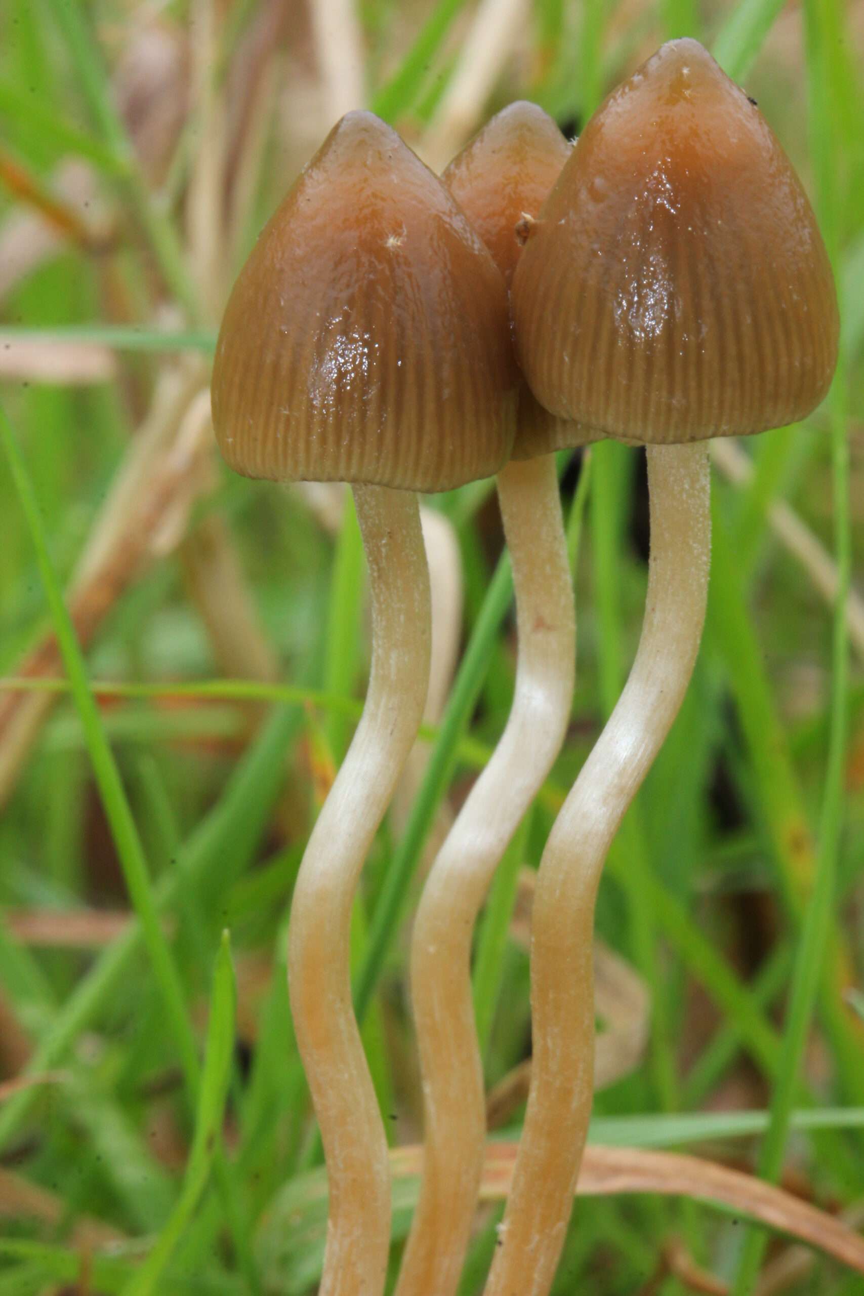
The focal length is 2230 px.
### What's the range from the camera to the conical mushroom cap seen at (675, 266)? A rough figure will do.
83 mm

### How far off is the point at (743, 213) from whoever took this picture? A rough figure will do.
83 mm

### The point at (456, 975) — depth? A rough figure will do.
94 mm

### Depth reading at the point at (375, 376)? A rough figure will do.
85 mm

